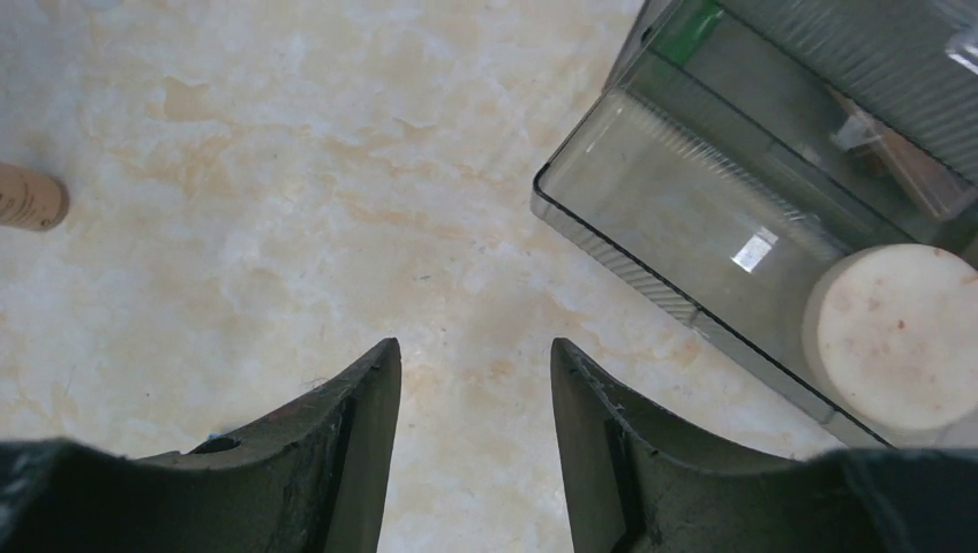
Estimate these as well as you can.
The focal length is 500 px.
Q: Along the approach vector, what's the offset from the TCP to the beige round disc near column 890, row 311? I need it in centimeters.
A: 5.7 centimeters or so.
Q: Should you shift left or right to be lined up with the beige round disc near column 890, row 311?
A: It's right for the beige round disc near column 890, row 311.
